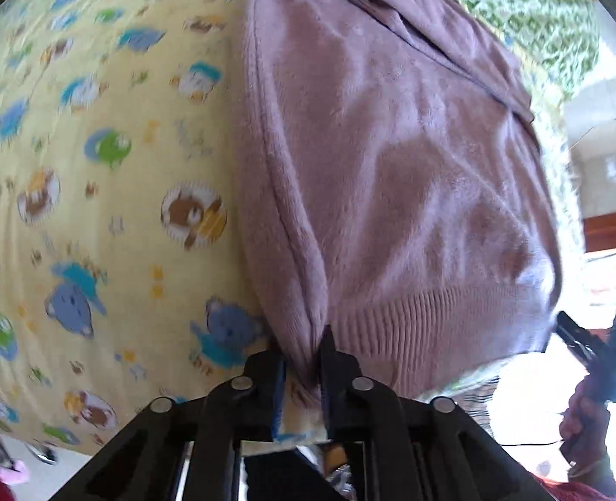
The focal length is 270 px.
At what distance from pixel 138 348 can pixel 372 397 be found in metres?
0.094

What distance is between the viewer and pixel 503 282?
155mm

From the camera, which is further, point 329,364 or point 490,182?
point 490,182

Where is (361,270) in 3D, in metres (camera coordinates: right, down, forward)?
(0.024, 0.009, 0.118)

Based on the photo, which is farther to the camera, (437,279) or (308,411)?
(437,279)

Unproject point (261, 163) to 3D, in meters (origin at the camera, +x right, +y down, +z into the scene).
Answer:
(-0.019, -0.036, 0.103)

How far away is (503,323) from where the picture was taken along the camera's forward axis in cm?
15.1

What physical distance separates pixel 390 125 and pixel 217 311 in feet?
0.436

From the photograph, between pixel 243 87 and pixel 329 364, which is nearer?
pixel 329 364

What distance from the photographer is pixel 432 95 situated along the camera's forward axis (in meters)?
0.160

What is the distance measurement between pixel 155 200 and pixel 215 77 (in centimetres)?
7.0

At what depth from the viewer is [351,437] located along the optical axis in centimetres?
6.0

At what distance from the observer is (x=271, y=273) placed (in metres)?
0.099

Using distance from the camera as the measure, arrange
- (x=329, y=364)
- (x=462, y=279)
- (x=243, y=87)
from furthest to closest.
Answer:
(x=462, y=279) → (x=243, y=87) → (x=329, y=364)

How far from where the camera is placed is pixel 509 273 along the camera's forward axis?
158 mm

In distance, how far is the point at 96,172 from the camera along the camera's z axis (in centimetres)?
8.9

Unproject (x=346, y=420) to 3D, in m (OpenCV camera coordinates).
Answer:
(0.011, 0.046, 0.061)

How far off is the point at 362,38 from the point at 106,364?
24.6 cm

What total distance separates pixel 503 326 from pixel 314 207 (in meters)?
0.161

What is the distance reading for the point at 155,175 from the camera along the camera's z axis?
0.317 feet

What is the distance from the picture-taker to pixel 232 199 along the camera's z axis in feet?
0.347

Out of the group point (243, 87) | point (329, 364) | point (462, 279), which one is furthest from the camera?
point (462, 279)

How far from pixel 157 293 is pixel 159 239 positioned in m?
0.022
